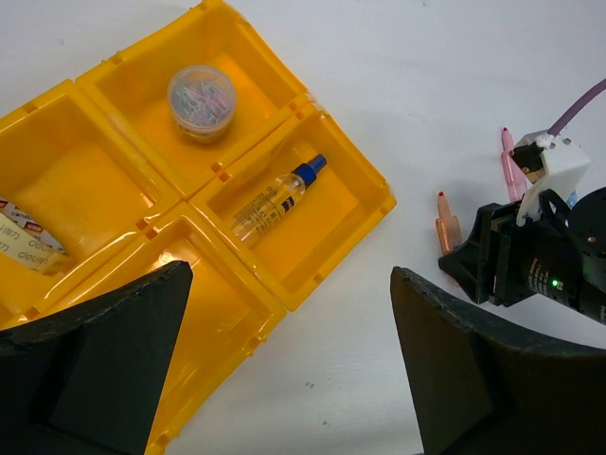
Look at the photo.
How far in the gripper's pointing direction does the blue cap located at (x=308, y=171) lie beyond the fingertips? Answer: The forward distance from the fingertips along the tool axis to the blue cap located at (x=308, y=171) is 7.9 inches.
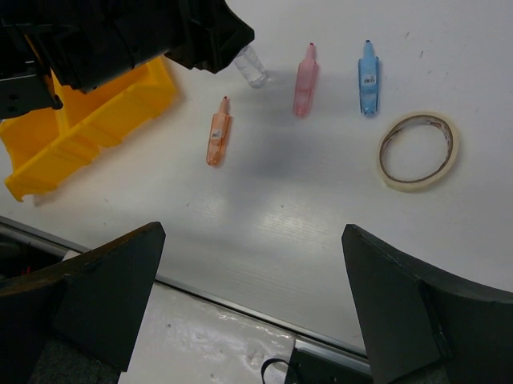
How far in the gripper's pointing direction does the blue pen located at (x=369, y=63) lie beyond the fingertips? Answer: The forward distance from the fingertips along the tool axis to the blue pen located at (x=369, y=63) is 12.2 inches.
